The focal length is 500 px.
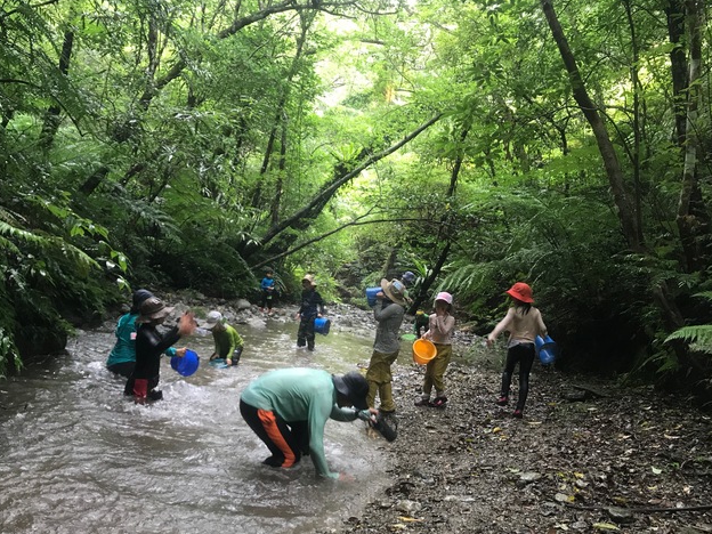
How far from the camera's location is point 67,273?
7279mm

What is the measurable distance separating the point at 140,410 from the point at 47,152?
4632mm

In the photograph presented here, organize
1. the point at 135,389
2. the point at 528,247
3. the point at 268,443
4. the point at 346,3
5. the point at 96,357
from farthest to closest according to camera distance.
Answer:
the point at 346,3, the point at 528,247, the point at 96,357, the point at 135,389, the point at 268,443

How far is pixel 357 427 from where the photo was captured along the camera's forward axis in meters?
6.18

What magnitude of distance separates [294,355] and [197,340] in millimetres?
2060

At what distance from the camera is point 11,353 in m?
4.74

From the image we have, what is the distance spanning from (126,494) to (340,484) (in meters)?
1.77

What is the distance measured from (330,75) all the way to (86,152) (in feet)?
55.5

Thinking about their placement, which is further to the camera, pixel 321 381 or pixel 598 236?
pixel 598 236

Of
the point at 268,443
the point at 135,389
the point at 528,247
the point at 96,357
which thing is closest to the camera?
the point at 268,443

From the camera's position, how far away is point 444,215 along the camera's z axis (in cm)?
1357

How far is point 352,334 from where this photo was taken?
13590mm

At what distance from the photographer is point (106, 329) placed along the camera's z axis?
30.3 ft

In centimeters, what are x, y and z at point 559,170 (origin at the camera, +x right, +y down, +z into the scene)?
(338, -160, 829)

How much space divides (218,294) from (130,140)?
23.7 feet

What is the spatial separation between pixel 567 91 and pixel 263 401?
4.94 m

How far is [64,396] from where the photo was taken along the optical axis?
573cm

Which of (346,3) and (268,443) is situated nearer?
(268,443)

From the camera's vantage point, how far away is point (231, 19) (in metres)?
12.4

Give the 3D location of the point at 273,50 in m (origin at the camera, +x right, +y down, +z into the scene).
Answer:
(-2.05, -5.35, 12.33)

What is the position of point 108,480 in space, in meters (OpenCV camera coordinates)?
(-1.98, 1.71, 3.99)

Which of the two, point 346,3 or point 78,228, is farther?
point 346,3

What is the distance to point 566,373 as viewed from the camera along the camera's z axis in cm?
858
